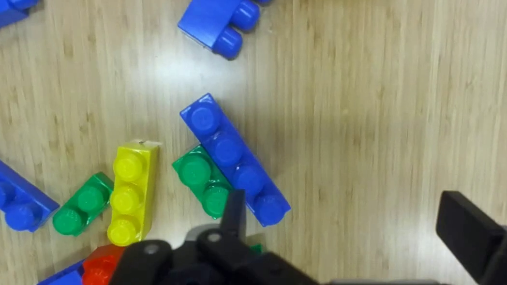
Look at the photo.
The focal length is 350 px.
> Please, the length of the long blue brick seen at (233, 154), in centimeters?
It's about 12.0 cm long.
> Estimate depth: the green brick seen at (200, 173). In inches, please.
The camera is 11.3 in from the green brick seen at (200, 173).
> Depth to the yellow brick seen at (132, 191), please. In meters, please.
Close to 0.325 m.
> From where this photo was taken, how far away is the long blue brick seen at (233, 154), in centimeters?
It's about 28.6 cm away.
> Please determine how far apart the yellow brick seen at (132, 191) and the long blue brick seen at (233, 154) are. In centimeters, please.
Close to 11.0 cm.
